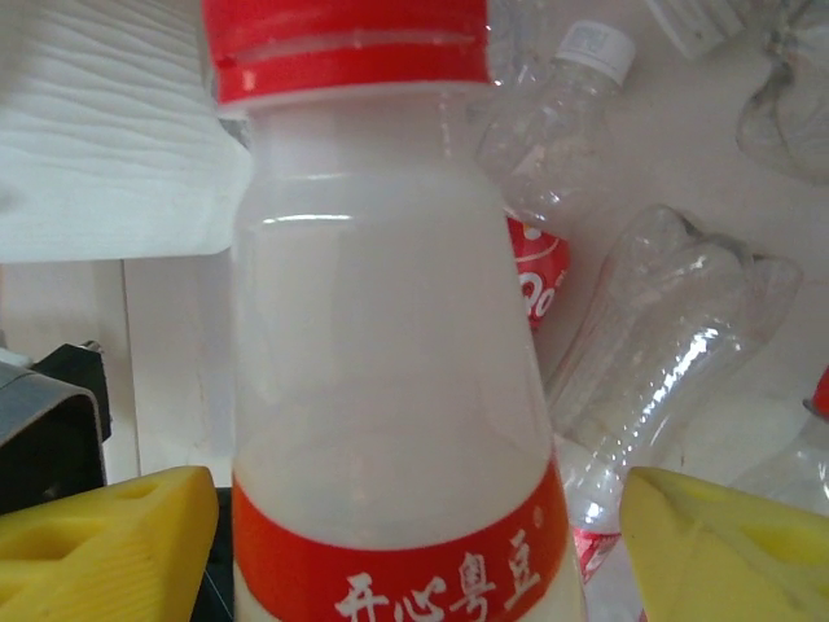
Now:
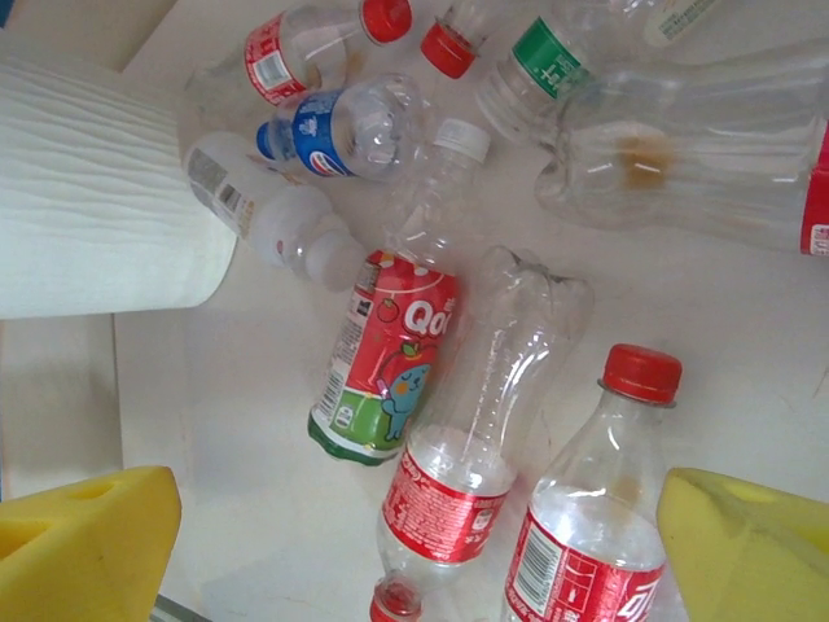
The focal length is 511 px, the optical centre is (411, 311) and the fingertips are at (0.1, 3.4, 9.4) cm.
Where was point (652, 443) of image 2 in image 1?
out of view
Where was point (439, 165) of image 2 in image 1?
[559, 88]
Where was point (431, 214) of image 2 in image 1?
[547, 156]
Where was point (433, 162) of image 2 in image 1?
[551, 84]
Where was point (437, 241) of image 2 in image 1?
[552, 194]
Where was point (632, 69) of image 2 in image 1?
out of view
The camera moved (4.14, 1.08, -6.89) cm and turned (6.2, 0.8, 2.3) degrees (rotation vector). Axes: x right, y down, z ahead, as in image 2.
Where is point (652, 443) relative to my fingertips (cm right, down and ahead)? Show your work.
Match in image 1: out of view, so can't triangulate
Depth ≈ 21.7 cm
Right of the camera = (x − centre x) × depth / focal length = (652 − 411) × 21.7 / 511 = 10.2 cm
Down from the camera = (y − centre y) × depth / focal length = (443 − 311) × 21.7 / 511 = 5.6 cm
From the fingertips = (right, down, depth) − fingertips = (10.2, 5.6, 21.7) − (0.1, 3.4, 9.4) = (10.1, 2.2, 12.3) cm
Between the fingers? no
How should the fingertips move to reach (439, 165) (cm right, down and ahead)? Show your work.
Match in image 1: (559, 88)
Lens distortion: small
With the camera's turn undone = (559, 88) rotated by (-6.2, -0.8, -2.3) degrees = (538, 147)
Disparity in x = 538 − 439 = 99 px
Pixels from centre = 538 − 411 = 127 px
Depth = (focal length × move right − pixels from centre × move ahead) / disparity = (511 × 4.14 − 127 × (-6.89)) / 99 = (2115.54 − (-875.03)) / 99 = 2990.57 / 99 = 30.2 cm
Right of the camera = (x − centre x) × depth / focal length = (439 − 411) × 30.2 / 511 = 1.7 cm
Down from the camera = (y − centre y) × depth / focal length = (165 − 311) × 30.2 / 511 = -8.6 cm
From the fingertips = (right, down, depth) − fingertips = (1.7, -8.6, 30.2) − (0.1, 3.4, 9.4) = (1.6, -12.0, 20.8) cm
Between the fingers? no
